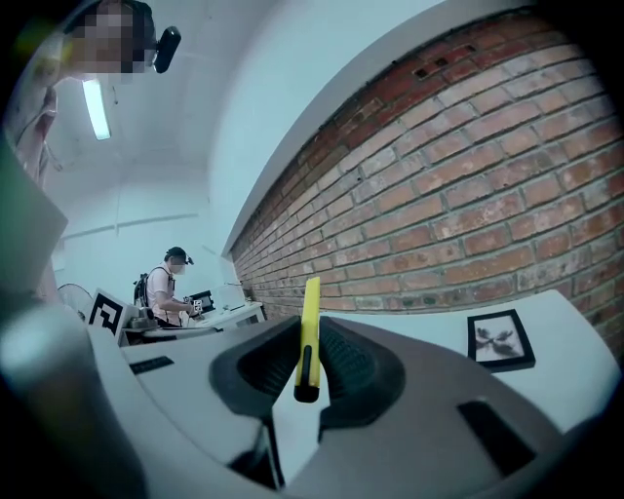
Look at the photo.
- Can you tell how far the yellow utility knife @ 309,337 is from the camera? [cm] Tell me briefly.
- The yellow utility knife @ 309,337 appears at a camera distance of 10.3 centimeters.
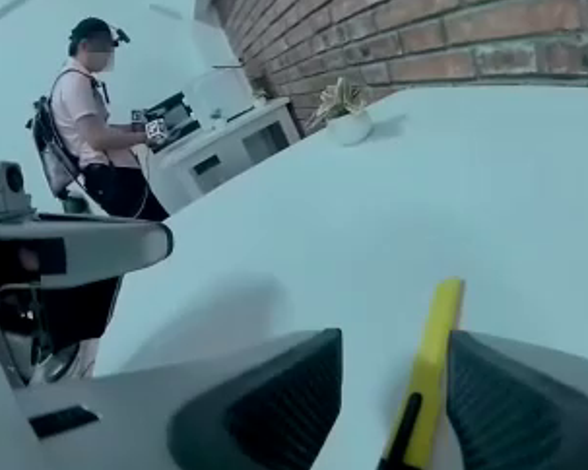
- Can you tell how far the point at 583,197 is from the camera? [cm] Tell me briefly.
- The point at 583,197 appears at a camera distance of 12.1 centimeters.
